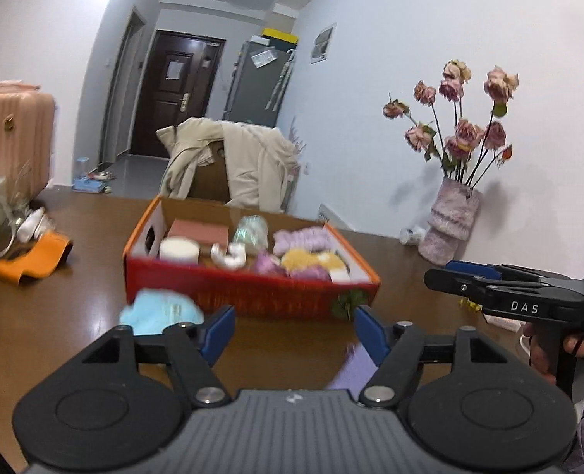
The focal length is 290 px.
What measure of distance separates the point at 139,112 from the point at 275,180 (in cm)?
402.1

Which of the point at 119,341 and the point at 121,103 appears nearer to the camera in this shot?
the point at 119,341

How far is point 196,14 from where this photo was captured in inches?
133.27

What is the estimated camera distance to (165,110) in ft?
13.171

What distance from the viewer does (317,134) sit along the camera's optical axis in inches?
75.54

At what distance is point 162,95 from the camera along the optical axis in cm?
389.8

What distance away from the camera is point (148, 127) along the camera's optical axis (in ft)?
13.205

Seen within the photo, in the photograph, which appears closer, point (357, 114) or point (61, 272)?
point (61, 272)

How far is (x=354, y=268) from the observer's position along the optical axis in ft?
1.460

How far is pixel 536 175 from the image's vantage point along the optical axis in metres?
0.535

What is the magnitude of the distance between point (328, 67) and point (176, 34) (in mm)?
3311

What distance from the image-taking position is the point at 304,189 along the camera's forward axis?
78.83 inches

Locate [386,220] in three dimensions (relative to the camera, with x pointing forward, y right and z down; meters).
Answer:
(1.142, 0.387, -0.069)

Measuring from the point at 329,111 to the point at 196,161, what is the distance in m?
1.076

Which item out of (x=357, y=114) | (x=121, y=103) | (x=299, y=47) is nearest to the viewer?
(x=357, y=114)

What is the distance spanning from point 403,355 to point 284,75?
318.1 centimetres

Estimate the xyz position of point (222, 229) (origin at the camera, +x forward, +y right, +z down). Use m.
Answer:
(0.501, -0.123, -0.013)

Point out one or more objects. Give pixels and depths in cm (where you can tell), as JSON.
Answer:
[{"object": "beige coat", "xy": [252, 168], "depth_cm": 115.8}, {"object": "lilac fuzzy band", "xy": [303, 237]}, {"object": "yellow plush", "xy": [309, 260]}, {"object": "pink satin cloth", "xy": [268, 264]}]
